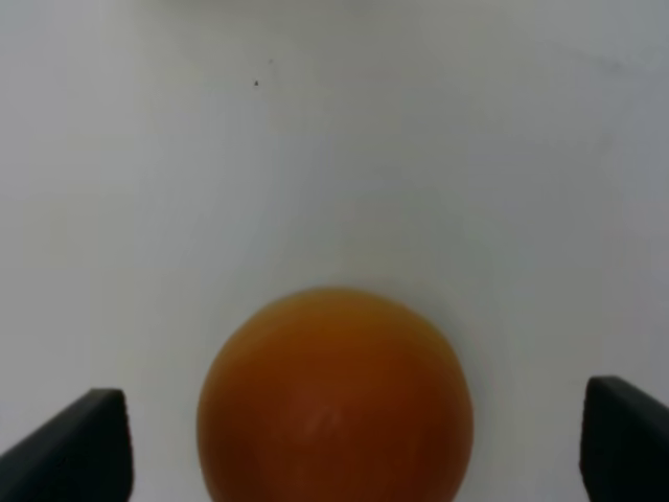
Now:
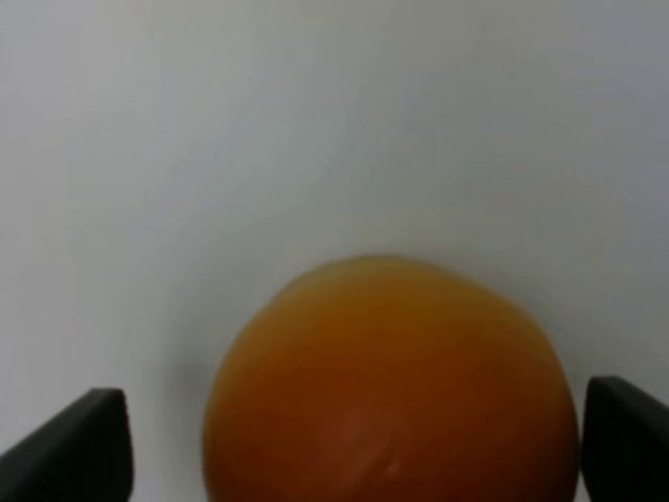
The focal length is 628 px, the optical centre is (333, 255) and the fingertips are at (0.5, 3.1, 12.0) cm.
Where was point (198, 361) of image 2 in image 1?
[190, 368]
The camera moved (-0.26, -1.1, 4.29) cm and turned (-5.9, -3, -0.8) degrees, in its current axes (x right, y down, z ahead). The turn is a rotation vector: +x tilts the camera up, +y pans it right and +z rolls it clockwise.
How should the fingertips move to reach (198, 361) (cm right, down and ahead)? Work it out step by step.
In image 1: (190, 368)
Lens distortion: small
Without the rotation = (190, 368) rotated by (5.9, 3, 0.8) degrees = (225, 300)
Disparity in y = 300 - 361 = -61 px
Pixels from centre = 300 - 255 = 45 px
Depth = (focal length × move down - pixels from centre × move ahead) / disparity = (628 × (-1.1) - 45 × 4.29) / (-61) = (-690.8 - 193.05) / (-61) = -883.85 / (-61) = 14.5 cm
Right of the camera = (x - centre x) × depth / focal length = (198 - 333) × 14.5 / 628 = -3.1 cm
Down from the camera = (y - centre y) × depth / focal length = (361 - 255) × 14.5 / 628 = 2.4 cm
From the fingertips = (right, down, depth) - fingertips = (-3.1, 2.4, 14.5) - (0.5, 3.1, 12.0) = (-3.6, -0.7, 2.5) cm
Between the fingers? no
